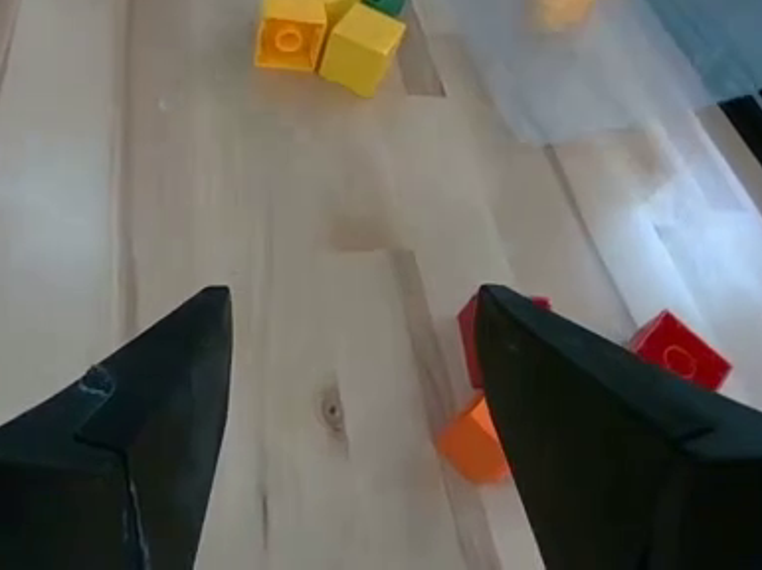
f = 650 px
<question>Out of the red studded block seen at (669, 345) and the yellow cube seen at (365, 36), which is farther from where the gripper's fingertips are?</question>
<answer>the yellow cube</answer>
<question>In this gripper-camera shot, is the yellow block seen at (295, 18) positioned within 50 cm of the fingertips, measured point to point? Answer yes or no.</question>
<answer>yes</answer>
